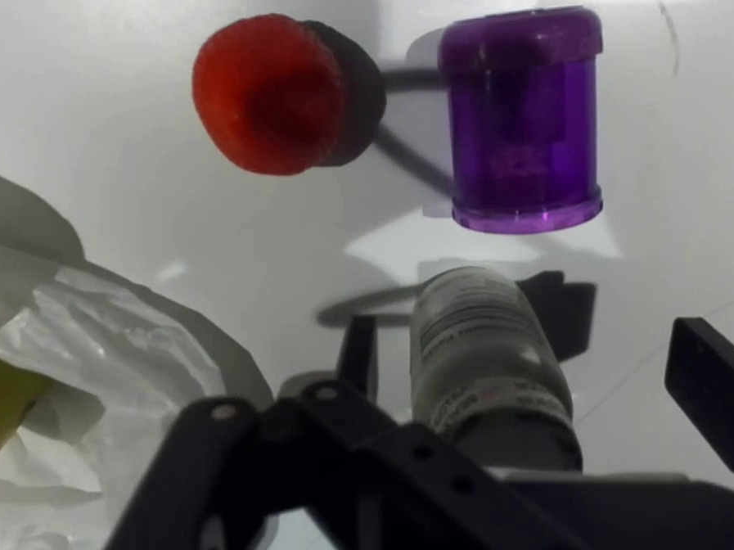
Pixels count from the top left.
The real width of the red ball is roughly 0.041m.
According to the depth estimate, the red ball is 0.161m from the camera.
